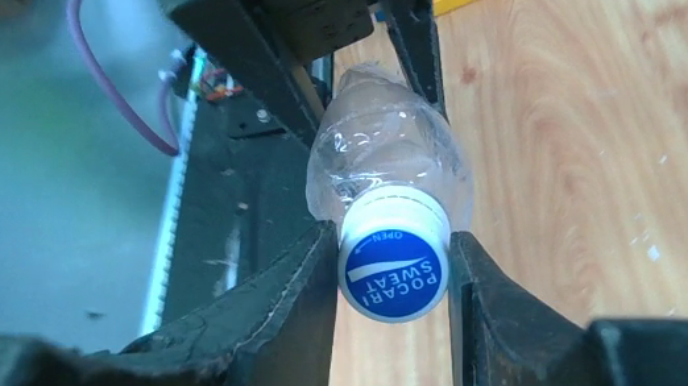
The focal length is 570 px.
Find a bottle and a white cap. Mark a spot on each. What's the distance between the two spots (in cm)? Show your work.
Bottle: pixel (407, 220), depth ≈ 13.7 cm
White cap: pixel (392, 272), depth ≈ 13.8 cm
Difference across the image ≈ 1.3 cm
Depth difference = 13.8 - 13.7 = 0.1 cm
Total distance = √(difference across the image² + depth difference²) = √(1.3² + 0.1²) = 1.3 cm
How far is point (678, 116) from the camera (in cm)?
39.8
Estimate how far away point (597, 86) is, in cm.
42.7
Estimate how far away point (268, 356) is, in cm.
7.3
